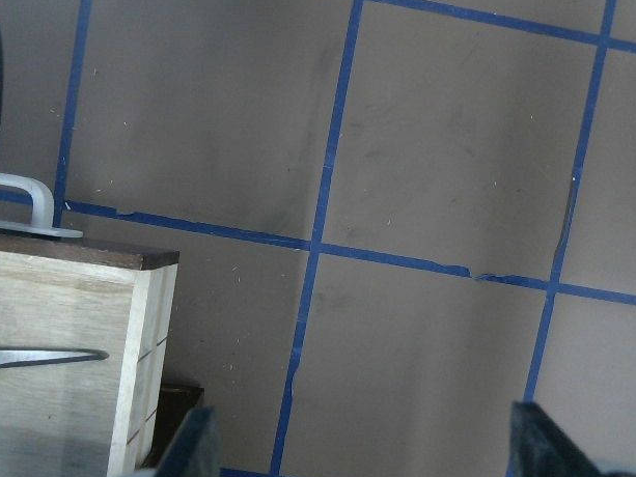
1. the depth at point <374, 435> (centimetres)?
47.6cm
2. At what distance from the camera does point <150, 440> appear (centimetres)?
33.8cm
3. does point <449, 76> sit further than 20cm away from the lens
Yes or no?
Yes
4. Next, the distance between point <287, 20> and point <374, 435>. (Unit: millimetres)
403mm
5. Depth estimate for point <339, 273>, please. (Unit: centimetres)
46.0cm
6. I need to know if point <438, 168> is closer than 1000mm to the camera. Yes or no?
Yes
